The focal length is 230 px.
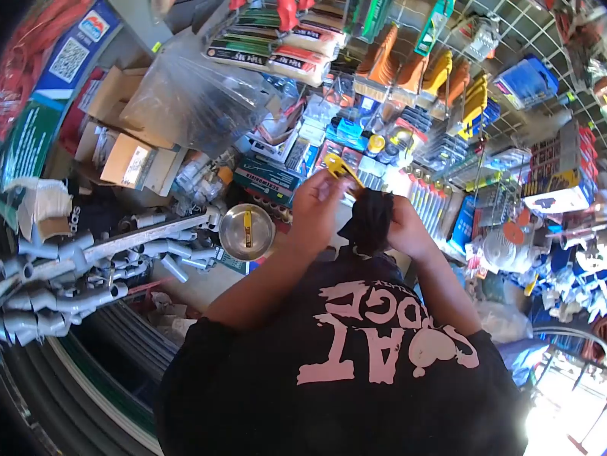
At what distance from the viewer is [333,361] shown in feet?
0.656

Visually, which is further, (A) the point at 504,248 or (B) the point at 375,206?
(A) the point at 504,248

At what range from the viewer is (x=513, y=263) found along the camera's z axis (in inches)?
32.27

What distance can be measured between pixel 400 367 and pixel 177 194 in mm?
1108

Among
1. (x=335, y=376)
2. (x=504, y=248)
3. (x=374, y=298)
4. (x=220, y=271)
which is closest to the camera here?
(x=335, y=376)

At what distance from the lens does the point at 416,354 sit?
210mm

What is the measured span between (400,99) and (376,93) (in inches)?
2.71

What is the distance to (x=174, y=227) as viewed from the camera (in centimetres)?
73.0

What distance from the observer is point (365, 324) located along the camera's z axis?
0.257 meters

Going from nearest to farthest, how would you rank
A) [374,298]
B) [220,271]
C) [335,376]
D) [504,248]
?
[335,376] < [374,298] < [504,248] < [220,271]

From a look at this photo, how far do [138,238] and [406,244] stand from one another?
2.269 ft

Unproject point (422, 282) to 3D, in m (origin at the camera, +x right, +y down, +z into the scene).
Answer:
(0.204, 0.095, 0.357)

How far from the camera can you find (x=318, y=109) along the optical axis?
820mm

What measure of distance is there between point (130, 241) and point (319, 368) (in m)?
0.628

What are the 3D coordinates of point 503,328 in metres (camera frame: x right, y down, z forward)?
(1.217, 0.634, 0.941)

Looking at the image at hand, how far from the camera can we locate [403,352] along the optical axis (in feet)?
0.704

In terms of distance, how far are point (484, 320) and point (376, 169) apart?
1.099 m

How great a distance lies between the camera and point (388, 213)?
1.088 feet

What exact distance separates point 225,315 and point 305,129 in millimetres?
921

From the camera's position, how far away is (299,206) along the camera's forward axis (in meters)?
0.338

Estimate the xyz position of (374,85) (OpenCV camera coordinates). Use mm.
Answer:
(169, -347, 472)

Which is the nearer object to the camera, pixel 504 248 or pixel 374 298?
pixel 374 298
